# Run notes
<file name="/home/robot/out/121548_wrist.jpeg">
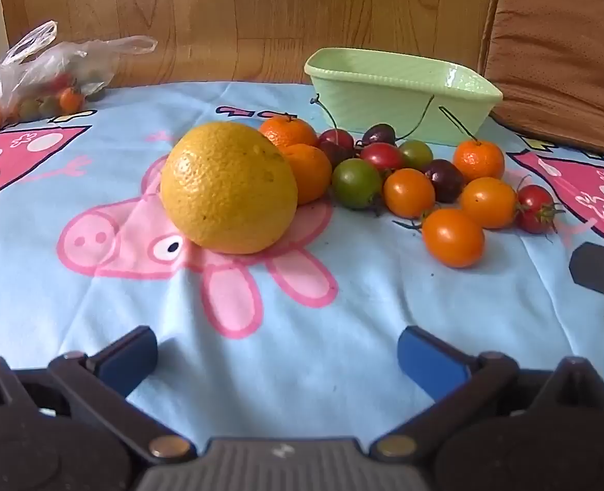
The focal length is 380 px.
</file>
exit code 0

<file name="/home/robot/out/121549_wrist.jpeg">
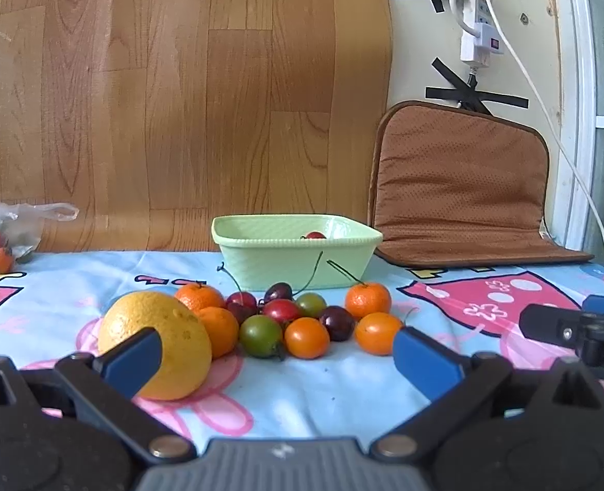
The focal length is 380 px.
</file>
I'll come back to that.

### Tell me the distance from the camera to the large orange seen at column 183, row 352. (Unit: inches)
It's 7.5 inches away.

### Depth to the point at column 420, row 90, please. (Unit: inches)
Its depth is about 22.4 inches.

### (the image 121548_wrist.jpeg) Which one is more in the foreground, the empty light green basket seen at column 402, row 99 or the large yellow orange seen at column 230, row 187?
The large yellow orange is closer to the camera.

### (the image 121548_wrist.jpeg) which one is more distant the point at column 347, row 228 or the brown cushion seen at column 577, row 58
The brown cushion seen at column 577, row 58 is the farther one.

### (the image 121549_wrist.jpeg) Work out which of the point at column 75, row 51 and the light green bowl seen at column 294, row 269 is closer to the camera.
Pretty sure it's the light green bowl seen at column 294, row 269.

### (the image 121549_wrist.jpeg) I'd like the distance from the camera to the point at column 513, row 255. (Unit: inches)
I'd estimate 19.6 inches.

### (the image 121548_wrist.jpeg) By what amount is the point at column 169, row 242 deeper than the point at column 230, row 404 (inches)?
By about 2.6 inches.

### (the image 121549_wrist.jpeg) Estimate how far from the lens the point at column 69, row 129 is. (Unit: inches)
The point at column 69, row 129 sits about 18.9 inches away.

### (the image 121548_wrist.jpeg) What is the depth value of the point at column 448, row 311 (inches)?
Somewhere near 6.5 inches.

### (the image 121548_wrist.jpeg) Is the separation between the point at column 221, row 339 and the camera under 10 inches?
Yes

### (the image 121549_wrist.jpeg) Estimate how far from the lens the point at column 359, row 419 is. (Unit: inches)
7.7 inches.

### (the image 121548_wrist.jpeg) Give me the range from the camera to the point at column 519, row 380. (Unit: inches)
Close to 3.3 inches.

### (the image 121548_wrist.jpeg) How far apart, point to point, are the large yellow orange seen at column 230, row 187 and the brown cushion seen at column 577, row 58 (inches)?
My estimate is 21.9 inches.

